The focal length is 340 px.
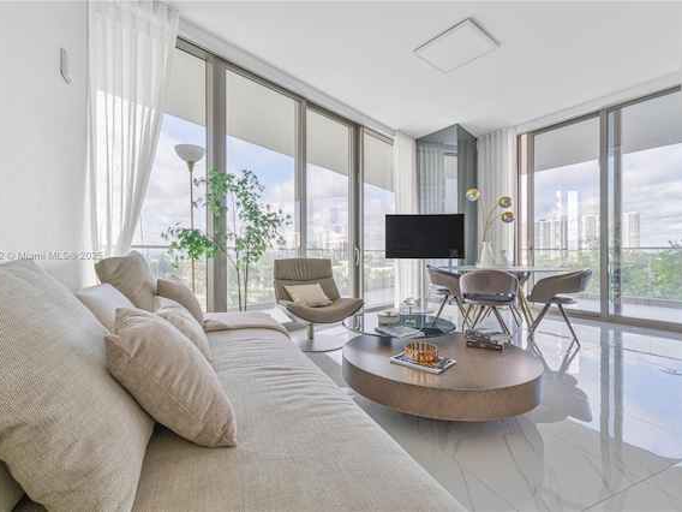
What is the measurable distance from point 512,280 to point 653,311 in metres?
2.32

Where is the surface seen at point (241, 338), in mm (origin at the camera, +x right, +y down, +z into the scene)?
(-524, 433, 1768)

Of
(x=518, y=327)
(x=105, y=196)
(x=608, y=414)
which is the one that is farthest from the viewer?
(x=518, y=327)

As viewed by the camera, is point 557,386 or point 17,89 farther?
point 557,386

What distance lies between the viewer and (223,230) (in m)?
3.21

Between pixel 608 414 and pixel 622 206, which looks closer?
pixel 608 414

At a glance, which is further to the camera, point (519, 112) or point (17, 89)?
point (519, 112)

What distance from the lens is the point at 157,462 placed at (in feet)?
2.49

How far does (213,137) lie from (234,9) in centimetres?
106

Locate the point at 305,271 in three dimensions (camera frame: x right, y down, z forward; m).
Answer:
(-0.38, 0.16, 3.57)

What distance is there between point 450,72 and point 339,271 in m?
2.70

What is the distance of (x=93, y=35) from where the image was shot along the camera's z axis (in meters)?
2.27

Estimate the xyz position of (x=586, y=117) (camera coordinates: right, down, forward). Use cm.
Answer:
(335, -189, 471)

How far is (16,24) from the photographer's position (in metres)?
1.26

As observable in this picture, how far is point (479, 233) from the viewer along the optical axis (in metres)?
5.76

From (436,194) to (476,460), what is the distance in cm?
461

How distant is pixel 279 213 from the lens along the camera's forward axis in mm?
3788

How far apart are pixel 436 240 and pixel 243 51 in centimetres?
295

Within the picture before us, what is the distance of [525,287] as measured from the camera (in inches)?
213

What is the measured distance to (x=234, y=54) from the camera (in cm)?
319

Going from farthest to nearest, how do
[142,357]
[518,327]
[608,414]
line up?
[518,327] > [608,414] > [142,357]

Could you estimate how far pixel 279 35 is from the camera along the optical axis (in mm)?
3004

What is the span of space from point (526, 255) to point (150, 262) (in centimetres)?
522
